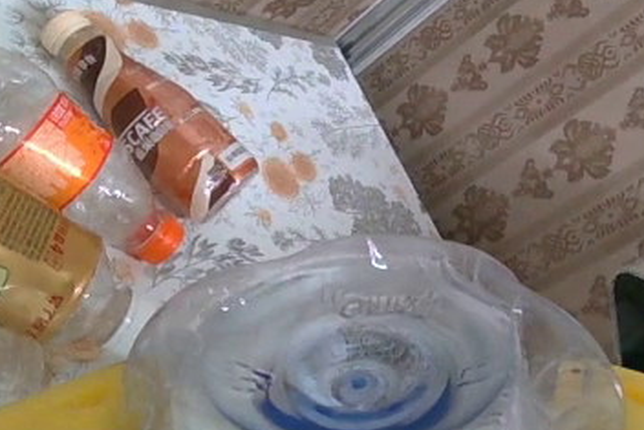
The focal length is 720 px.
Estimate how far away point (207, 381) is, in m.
0.077
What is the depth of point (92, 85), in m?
0.460
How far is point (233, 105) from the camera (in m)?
0.605
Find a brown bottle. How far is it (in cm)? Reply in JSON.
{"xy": [193, 161], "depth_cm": 44.7}
